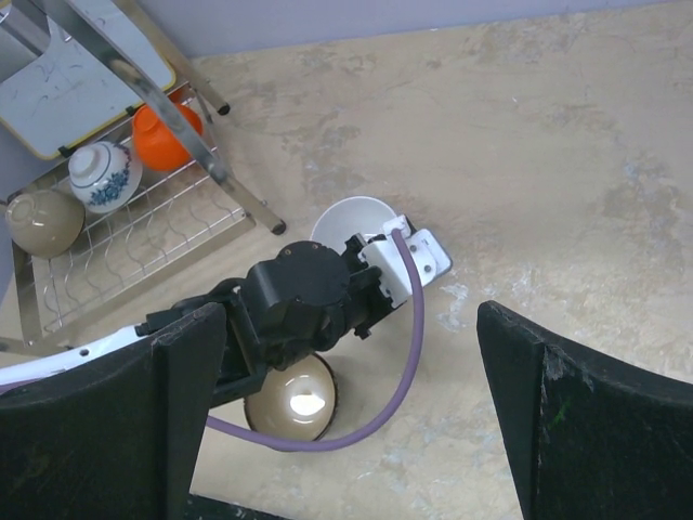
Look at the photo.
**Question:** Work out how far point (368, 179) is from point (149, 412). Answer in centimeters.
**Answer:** Approx. 52.8 cm

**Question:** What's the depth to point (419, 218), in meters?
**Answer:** Approx. 0.558 m

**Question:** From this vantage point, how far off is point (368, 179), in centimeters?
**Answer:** Approx. 59.7 cm

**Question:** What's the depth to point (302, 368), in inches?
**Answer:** Approx. 20.4 in

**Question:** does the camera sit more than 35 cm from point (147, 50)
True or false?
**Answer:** True

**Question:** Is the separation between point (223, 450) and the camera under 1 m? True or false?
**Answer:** True

